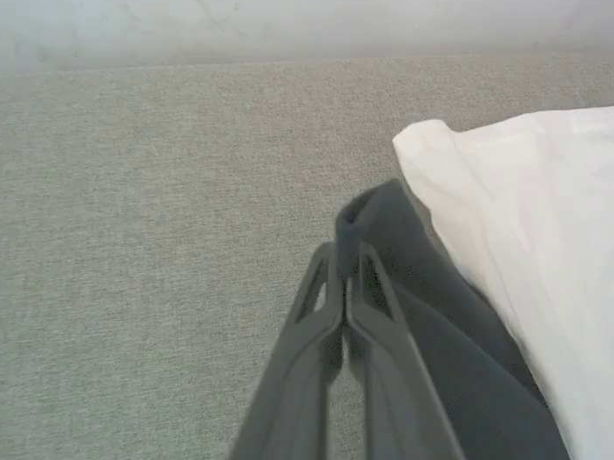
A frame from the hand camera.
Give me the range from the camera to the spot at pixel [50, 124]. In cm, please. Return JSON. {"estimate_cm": 29.4}
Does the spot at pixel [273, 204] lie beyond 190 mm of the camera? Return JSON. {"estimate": true}
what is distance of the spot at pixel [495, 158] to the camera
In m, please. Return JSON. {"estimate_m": 0.269}
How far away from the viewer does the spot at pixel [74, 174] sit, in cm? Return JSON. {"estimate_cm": 27.3}
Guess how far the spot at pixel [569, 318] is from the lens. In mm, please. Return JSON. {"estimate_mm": 226}
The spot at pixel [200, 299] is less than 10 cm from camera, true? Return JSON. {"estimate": false}
